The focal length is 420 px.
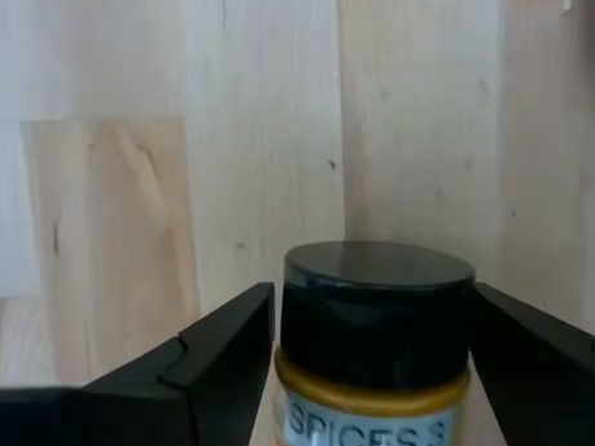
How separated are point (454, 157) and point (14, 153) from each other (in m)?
0.123

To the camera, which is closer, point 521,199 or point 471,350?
point 471,350

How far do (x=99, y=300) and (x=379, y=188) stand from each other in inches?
3.44

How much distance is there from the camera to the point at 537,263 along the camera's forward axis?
123mm

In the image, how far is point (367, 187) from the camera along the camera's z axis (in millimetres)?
121

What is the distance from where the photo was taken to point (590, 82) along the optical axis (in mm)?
116

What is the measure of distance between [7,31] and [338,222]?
102mm

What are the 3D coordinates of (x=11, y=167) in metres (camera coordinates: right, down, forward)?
(-0.079, -0.015, 0.122)

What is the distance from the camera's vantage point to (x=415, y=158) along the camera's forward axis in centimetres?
12.0

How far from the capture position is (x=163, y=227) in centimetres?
12.3

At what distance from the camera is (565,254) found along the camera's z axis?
123mm

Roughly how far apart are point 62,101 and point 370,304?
100 mm

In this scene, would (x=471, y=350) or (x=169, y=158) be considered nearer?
(x=471, y=350)

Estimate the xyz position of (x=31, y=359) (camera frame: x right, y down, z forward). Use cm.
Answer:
(-7.7, 4.0, 12.8)

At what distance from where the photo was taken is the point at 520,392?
77 mm

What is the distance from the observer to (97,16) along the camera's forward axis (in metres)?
0.117
